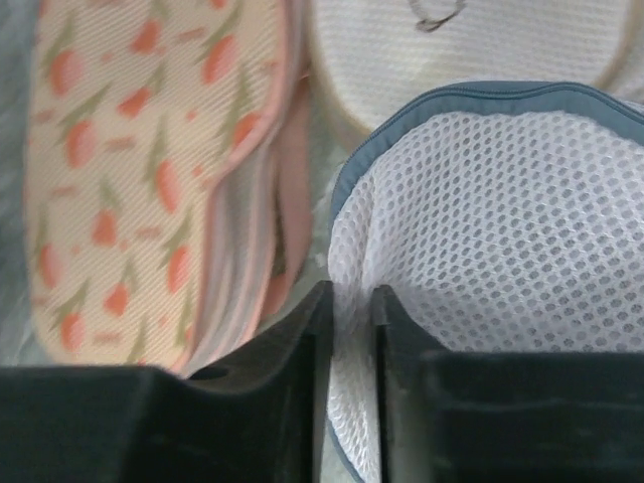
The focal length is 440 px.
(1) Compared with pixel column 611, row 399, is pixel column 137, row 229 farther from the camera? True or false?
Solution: true
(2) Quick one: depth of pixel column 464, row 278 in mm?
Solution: It's 128 millimetres away.
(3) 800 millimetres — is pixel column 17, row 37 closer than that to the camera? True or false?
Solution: true
